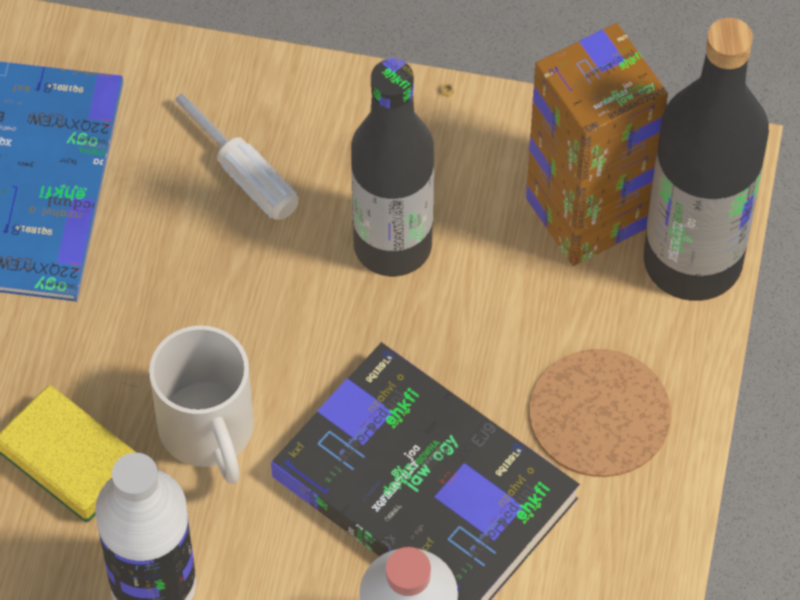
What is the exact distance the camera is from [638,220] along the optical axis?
2370 millimetres

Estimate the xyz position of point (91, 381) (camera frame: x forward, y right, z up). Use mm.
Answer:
(2329, -228, -60)

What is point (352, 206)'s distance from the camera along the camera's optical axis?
233.1 centimetres

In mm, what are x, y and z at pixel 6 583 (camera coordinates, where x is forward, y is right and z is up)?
(2251, -281, -202)

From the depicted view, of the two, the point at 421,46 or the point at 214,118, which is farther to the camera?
the point at 421,46

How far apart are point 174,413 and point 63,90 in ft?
1.103

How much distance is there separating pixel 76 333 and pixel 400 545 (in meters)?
0.304

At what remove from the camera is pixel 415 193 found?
2.273m

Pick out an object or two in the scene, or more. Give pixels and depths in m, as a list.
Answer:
- screwdriver [247,167]: 2.388 m

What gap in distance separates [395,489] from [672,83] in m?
1.116

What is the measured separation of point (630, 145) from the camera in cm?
226.0

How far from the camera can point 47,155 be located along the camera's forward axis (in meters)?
2.411

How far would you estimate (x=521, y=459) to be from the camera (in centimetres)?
227.1

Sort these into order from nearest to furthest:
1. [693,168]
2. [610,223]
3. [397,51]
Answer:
[693,168] < [610,223] < [397,51]

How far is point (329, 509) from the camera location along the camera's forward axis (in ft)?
7.413

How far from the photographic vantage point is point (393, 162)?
2.238m

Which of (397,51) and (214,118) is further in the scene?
(397,51)

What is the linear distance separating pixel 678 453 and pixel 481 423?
0.481 feet
